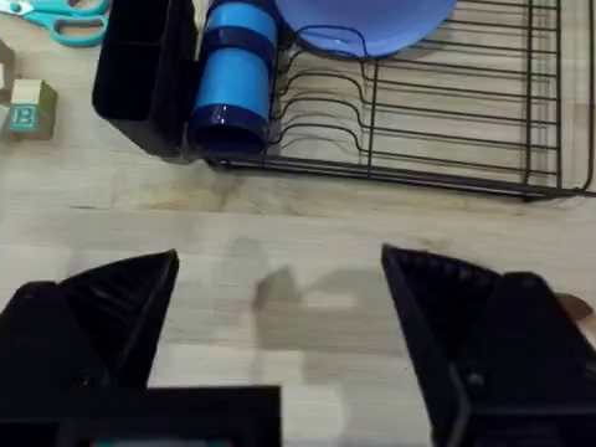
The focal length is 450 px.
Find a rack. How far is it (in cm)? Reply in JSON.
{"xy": [468, 113], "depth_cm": 49.6}
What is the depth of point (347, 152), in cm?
49.2
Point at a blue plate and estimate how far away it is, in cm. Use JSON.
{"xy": [394, 22], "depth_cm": 46.5}
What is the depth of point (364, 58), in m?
0.510
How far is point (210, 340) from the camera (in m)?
0.458
